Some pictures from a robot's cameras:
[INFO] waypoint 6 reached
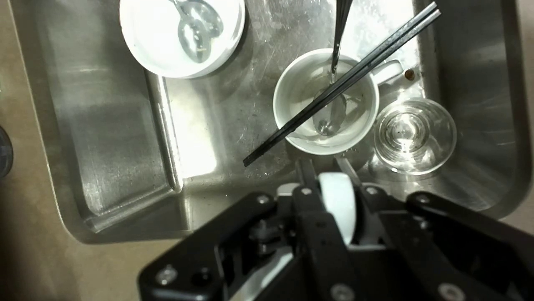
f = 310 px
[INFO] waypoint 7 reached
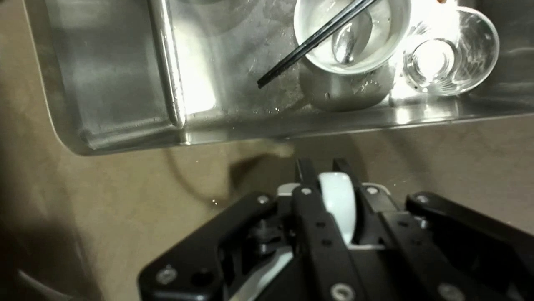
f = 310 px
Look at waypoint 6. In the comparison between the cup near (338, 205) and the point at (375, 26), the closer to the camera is the cup near (338, 205).
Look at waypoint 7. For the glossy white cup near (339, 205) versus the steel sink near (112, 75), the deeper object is the steel sink.
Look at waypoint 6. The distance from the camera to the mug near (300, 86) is 356 millimeters.
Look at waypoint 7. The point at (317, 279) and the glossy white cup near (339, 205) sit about 58 millimeters from each other.
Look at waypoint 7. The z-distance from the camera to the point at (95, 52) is 327 millimeters.
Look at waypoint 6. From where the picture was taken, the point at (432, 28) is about 340 millimeters away.
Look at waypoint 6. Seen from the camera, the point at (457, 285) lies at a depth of 72 millimeters.
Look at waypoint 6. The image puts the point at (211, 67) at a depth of 388 millimeters.
